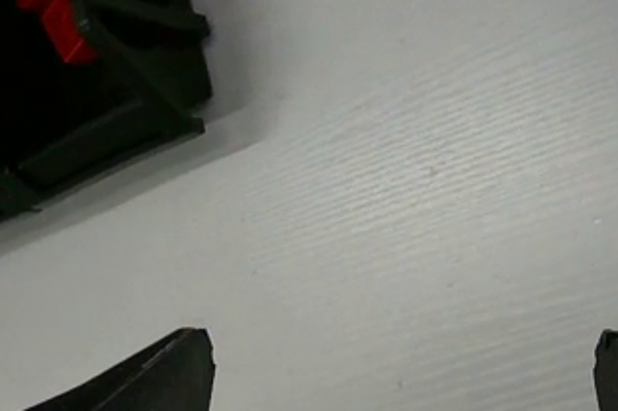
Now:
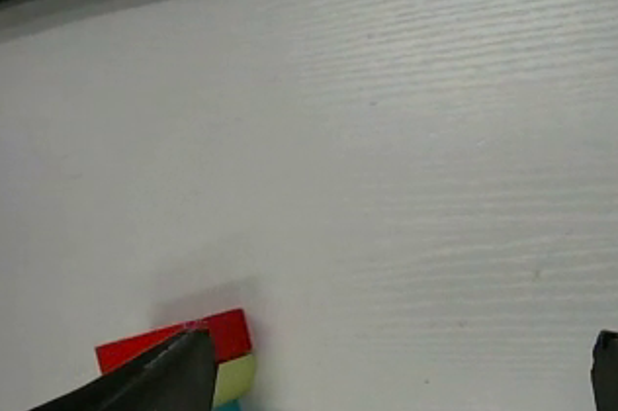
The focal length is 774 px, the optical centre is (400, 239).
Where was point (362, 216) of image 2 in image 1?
[262, 366]
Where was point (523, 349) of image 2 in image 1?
out of view
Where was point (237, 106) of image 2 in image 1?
[153, 295]
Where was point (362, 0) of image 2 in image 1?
[233, 193]
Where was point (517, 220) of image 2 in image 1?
[377, 345]
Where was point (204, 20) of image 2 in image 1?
[117, 230]
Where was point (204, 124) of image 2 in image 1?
[129, 314]
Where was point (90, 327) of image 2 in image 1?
out of view
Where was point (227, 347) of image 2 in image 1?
out of view
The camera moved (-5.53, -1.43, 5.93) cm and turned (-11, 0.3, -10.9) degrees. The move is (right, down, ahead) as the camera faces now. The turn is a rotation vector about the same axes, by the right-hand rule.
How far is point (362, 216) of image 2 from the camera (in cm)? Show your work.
Match in image 1: (262, 366)
Lens distortion: small
With the camera's turn undone = (262, 366) rotated by (11, -0.3, 10.9) degrees = (252, 189)
Parallax in x = 252 − 362 = -110 px
Pixels from centre = 252 − 400 = -148 px
Depth = (focal length × move right − pixels from centre × move ahead) ÷ parallax = (774 × (-5.53) − (-148) × 5.93) ÷ (-110) = (-4280.22 − (-877.64)) ÷ (-110) = -3402.58 ÷ (-110) = 30.9 cm
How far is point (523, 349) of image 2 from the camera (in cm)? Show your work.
Match in image 1: out of view, so can't triangulate
Depth ≈ 27.6 cm
